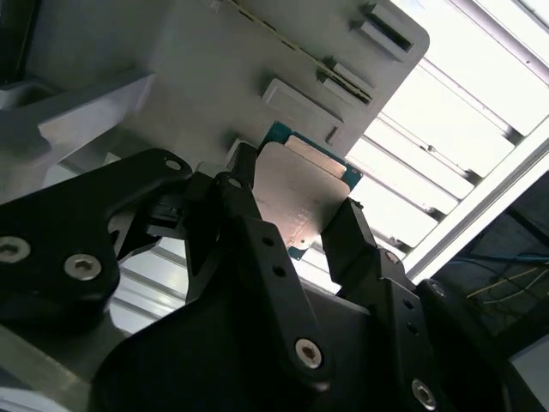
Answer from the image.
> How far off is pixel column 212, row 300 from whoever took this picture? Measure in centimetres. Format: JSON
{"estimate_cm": 7.4}
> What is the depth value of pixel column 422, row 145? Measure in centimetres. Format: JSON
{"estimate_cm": 25.4}
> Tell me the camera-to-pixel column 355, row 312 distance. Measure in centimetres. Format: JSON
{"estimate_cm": 8.9}
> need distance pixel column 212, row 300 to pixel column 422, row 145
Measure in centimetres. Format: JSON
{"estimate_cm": 22.9}
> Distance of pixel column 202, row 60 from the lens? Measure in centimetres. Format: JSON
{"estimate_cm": 21.9}
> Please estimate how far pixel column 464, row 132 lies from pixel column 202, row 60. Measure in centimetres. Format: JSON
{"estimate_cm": 19.4}
